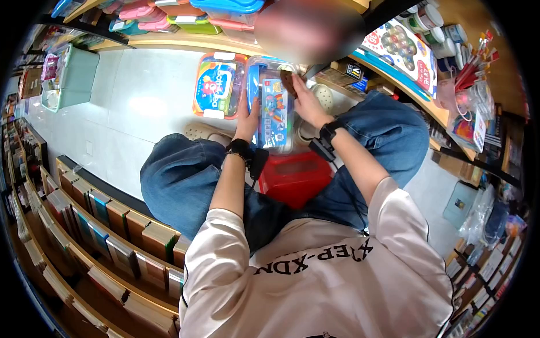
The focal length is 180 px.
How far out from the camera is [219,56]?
1.662ft

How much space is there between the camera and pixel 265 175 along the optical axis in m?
0.60

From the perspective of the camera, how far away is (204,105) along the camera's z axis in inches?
22.11

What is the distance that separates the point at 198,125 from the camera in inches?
25.84

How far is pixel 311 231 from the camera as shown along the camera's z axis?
35.4 cm

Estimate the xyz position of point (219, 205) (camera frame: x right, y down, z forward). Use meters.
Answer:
(-0.091, 0.066, 0.307)

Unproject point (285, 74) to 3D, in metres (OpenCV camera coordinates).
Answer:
(0.041, -0.238, 0.403)

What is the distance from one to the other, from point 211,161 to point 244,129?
0.11 meters

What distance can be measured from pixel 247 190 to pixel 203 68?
452mm

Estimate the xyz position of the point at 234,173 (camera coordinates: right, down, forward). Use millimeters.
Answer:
(-71, 10, 345)

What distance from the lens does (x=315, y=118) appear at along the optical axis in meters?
0.39

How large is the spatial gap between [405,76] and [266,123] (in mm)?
390

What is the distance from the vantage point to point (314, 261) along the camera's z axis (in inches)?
10.17

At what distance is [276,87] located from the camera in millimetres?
423

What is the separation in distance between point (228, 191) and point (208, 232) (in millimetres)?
88

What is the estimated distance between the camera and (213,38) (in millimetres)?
508
